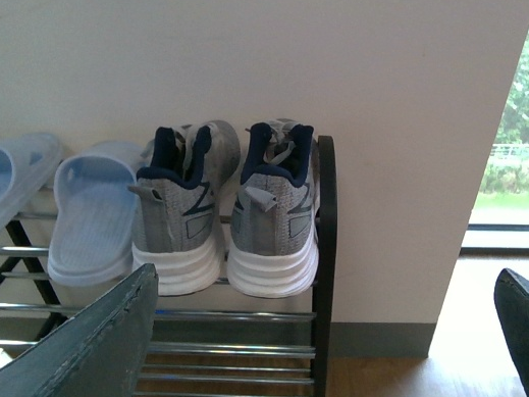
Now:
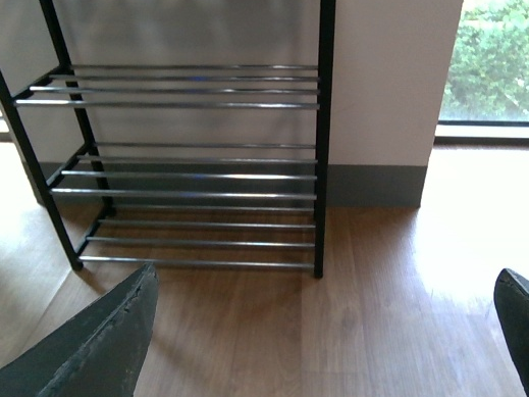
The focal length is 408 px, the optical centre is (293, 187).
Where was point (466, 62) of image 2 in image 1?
hidden
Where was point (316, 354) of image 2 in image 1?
hidden
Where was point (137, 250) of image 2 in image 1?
hidden
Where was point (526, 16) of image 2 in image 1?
hidden
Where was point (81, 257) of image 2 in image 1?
hidden
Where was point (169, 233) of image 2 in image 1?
hidden
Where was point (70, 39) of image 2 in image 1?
hidden
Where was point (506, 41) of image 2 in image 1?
hidden
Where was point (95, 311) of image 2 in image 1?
on the gripper
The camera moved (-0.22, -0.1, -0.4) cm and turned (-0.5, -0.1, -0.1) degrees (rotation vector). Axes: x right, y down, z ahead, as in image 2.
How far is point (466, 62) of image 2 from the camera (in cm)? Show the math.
Match in image 1: hidden, so can't triangulate
Estimated depth ≈ 112.8 cm
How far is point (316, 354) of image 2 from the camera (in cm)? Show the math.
Match in image 1: hidden, so can't triangulate
Estimated depth ≈ 65.0 cm
